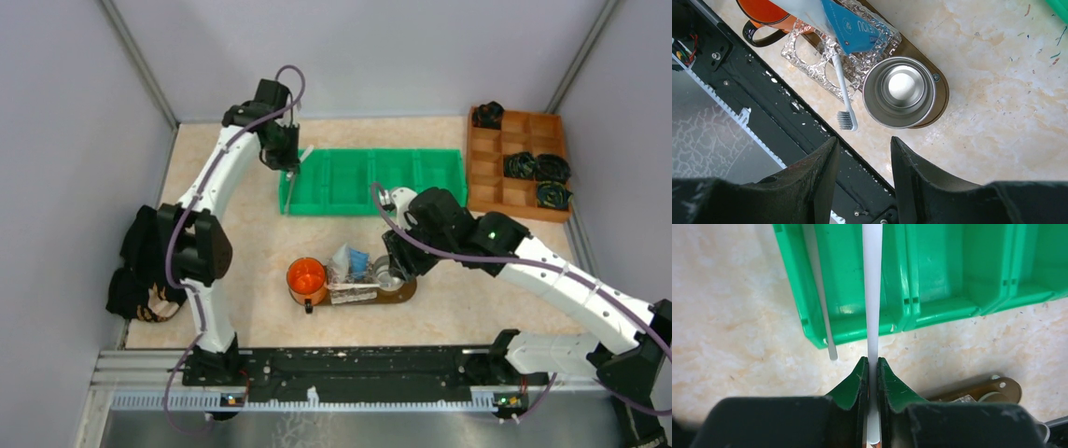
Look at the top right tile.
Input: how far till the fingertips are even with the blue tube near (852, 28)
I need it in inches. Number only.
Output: 3.2
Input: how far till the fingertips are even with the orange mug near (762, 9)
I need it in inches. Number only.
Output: 6.7
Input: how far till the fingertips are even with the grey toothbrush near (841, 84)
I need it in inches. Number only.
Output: 3.3
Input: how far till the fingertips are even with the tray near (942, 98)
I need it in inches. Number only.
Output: 4.7
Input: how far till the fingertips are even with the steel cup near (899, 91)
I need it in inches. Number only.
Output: 5.4
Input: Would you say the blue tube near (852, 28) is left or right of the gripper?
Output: left
